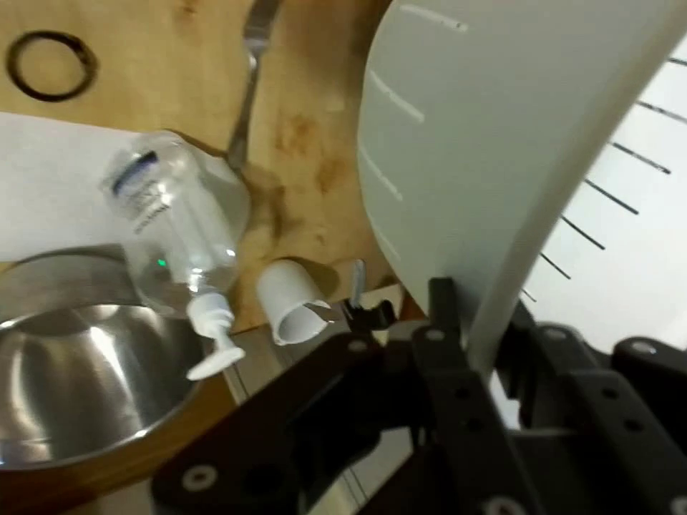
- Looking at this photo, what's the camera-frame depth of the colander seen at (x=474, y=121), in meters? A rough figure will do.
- 0.15 m
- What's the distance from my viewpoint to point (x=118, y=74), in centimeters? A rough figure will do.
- 49 cm
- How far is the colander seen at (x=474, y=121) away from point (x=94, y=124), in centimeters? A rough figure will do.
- 46 cm
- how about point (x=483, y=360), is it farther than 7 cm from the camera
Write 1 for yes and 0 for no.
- 1
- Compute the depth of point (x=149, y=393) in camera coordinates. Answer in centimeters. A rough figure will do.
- 66 cm
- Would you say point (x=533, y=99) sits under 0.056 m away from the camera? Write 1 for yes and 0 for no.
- 0
